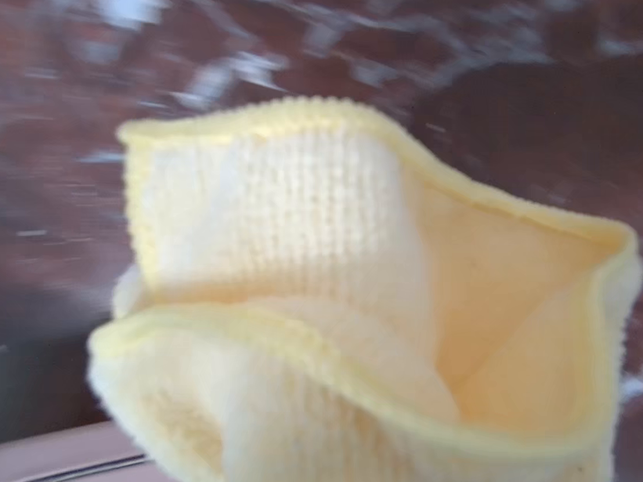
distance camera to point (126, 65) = 16.8cm.
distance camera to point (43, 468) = 13.5cm.
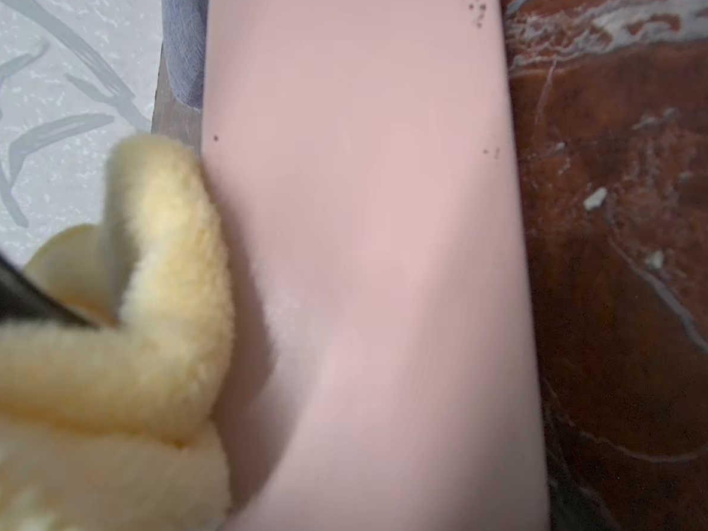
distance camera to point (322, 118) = 8.6cm.
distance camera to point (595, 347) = 8.8cm.
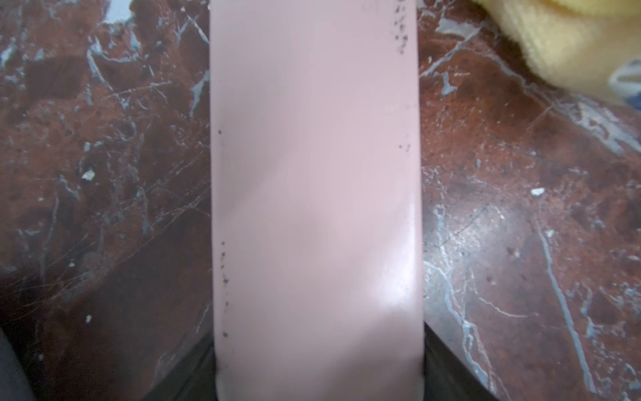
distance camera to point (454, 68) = 9.9cm.
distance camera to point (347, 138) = 7.7cm.
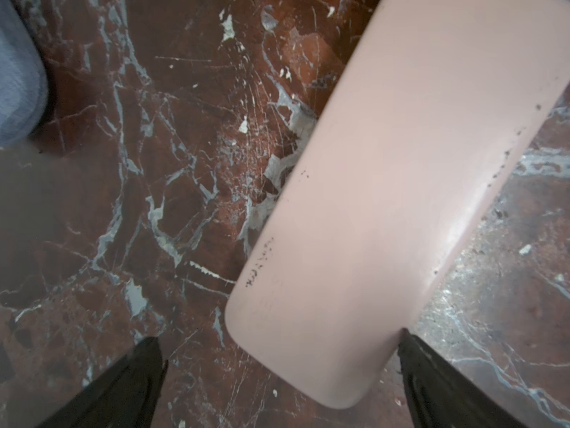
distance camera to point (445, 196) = 8.6cm.
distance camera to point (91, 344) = 15.7cm.
